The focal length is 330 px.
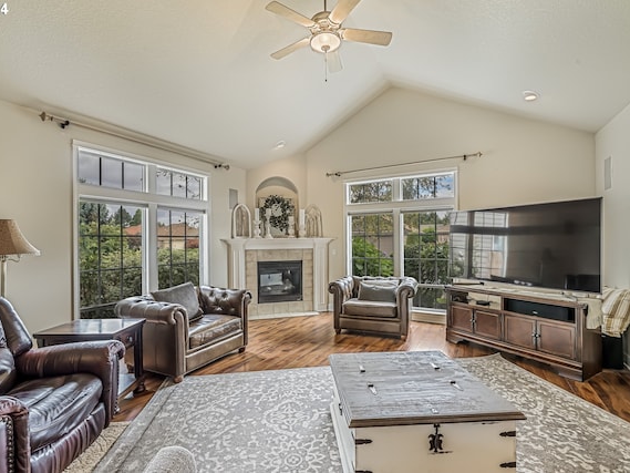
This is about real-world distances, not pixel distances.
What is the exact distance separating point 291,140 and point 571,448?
517cm

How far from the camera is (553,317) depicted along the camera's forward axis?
11.4ft

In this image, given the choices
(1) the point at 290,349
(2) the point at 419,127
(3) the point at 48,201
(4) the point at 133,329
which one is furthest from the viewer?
(2) the point at 419,127

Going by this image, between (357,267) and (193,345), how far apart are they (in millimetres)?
3507

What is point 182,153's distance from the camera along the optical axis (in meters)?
4.99

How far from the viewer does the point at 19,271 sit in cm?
316

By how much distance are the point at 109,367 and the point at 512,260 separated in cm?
424

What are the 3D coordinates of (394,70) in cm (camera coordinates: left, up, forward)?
(-117, 244, 487)

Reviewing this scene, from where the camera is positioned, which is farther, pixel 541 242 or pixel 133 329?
pixel 541 242

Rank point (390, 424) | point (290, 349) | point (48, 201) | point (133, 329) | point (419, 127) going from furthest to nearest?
point (419, 127)
point (290, 349)
point (48, 201)
point (133, 329)
point (390, 424)

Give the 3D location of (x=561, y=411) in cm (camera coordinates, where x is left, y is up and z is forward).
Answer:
(-192, -136, 260)

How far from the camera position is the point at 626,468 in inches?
76.8

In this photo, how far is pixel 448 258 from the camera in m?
4.96

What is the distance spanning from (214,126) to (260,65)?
3.93ft

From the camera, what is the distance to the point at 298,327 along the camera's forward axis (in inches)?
206

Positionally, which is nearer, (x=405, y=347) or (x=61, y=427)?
(x=61, y=427)

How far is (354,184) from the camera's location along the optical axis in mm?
6155

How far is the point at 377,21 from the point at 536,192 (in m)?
3.06

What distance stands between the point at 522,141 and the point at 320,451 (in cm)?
465

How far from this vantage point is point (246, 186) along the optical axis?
6414mm

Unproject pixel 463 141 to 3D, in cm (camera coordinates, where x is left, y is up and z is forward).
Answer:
(-226, 145, 506)

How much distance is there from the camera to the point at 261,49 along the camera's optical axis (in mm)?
3560

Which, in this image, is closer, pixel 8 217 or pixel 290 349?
pixel 8 217
